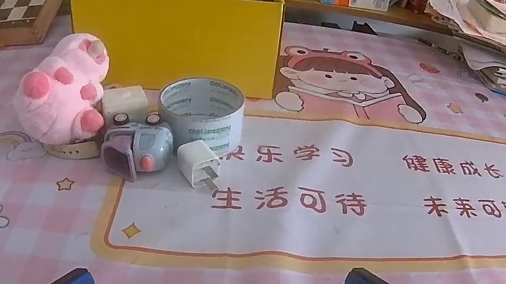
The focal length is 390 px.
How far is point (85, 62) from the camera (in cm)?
31.7
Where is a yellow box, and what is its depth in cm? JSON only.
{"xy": [165, 22], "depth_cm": 38.9}
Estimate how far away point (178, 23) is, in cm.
38.8
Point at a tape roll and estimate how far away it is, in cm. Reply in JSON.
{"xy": [205, 97], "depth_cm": 39.6}
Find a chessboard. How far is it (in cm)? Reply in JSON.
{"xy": [21, 13], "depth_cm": 53.7}
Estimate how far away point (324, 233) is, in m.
0.293
